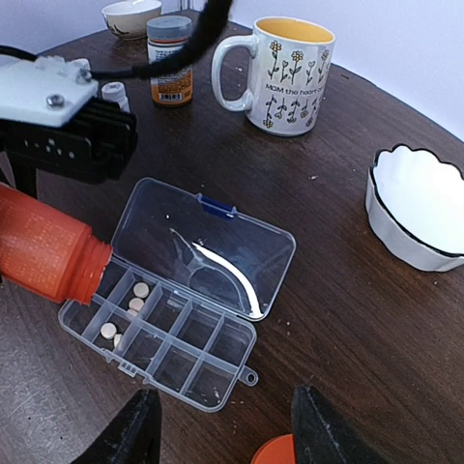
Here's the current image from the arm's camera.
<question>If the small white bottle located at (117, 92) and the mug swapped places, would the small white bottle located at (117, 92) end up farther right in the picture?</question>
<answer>yes</answer>
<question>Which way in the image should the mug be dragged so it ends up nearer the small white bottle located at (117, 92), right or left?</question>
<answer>left</answer>
